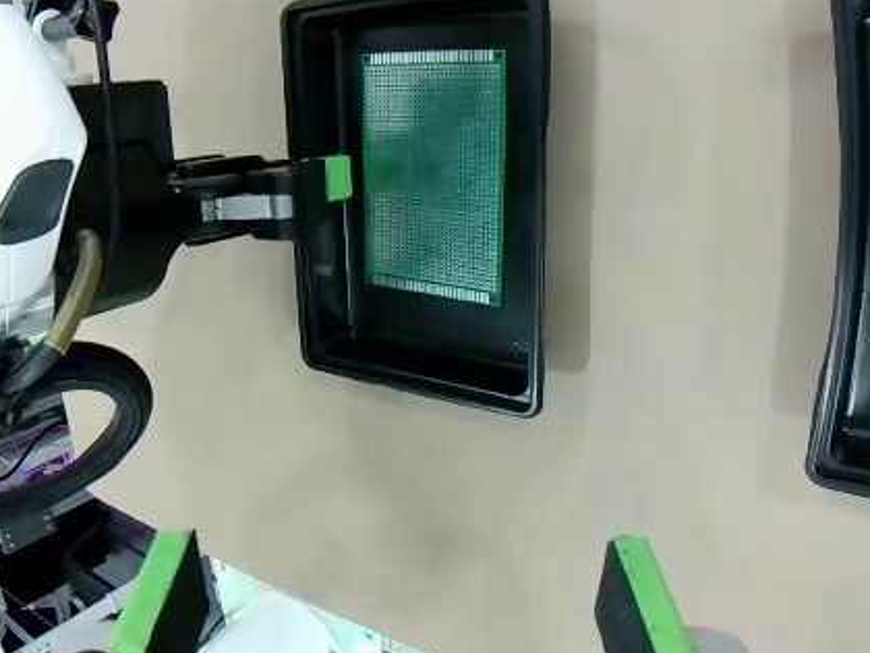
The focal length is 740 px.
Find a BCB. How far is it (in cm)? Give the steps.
Location: (436, 171)
Edges: (433, 50), (433, 295)
Span in pixels = 295 − 50 = 245 px
Physical span ≈ 12.0 cm
Distance from the camera = focal length × physical span / span in pixels = 740 × 12.0 / 245 = 36.2 cm
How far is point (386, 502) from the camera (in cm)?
43.5
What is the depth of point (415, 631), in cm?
45.4
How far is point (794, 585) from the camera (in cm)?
29.7
